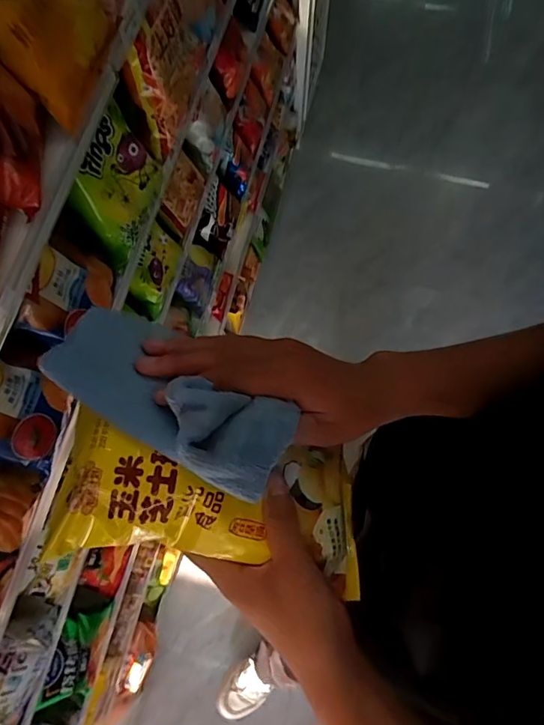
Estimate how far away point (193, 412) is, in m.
0.278
